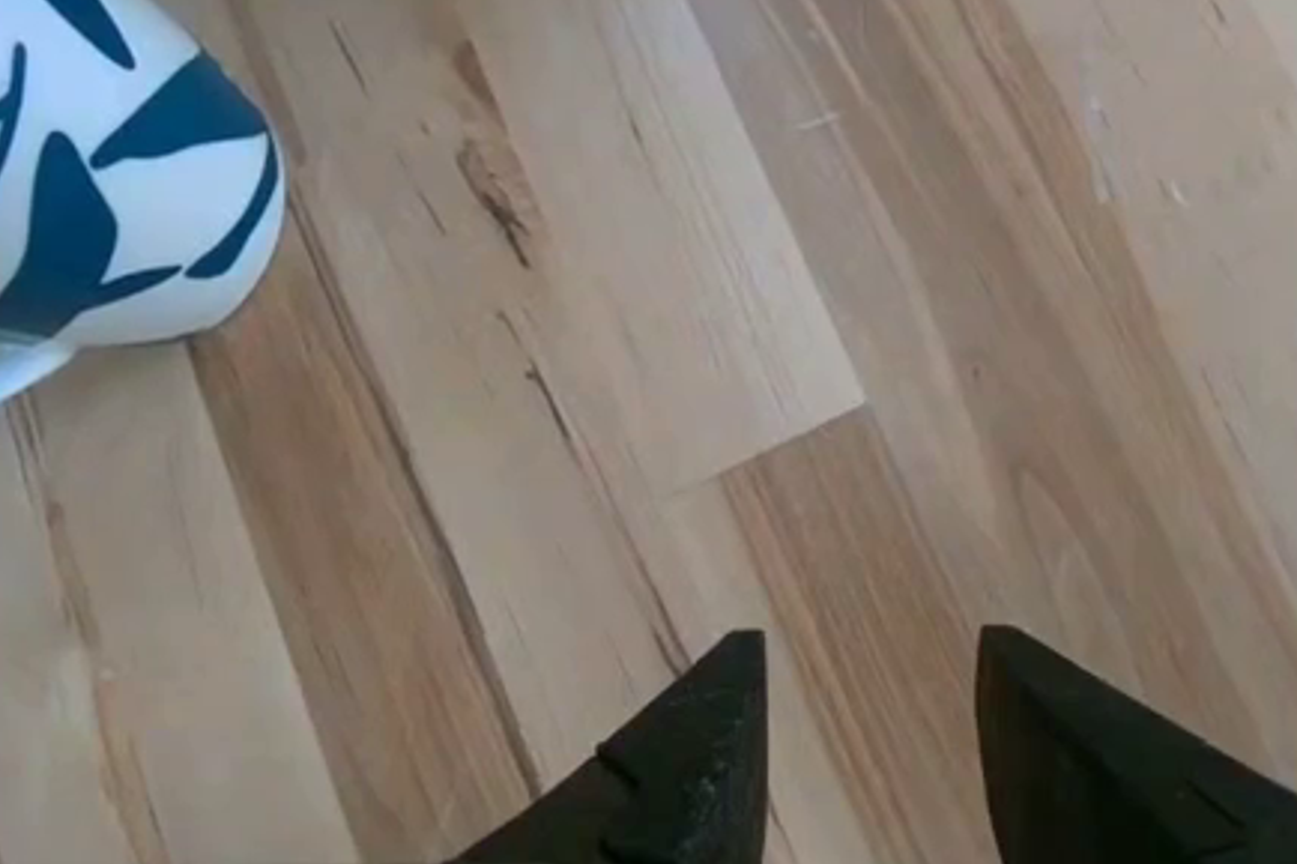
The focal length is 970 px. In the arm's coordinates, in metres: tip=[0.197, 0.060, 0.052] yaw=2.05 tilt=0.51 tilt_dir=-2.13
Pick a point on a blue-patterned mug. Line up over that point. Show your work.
Blue-patterned mug: at (46, 177)
Where the gripper would land: (947, 637)
Offset right in the picture ≈ -0.133 m
Offset up in the picture ≈ 0.072 m
Picture right, in the arm's axes = (cos(yaw), sin(yaw)) = (cos(2.05), sin(2.05)) = (-0.461, 0.887)
Picture up, in the arm's axes = (-sin(yaw), cos(yaw)) = (-0.887, -0.461)
Move = offset right · picture right + offset up · picture up = -0.133 · (-0.461, 0.887) + 0.072 · (-0.887, -0.461) = (-0.003, -0.151) m
Target = tip + move = (0.197, 0.060) + (-0.003, -0.151) = (0.194, -0.091) m
Distance to move = √((-0.003)² + (-0.151)²) = 0.151 m
Lined up before moving (within 0.02 m)? 0.151 ≥ 0.02, so no
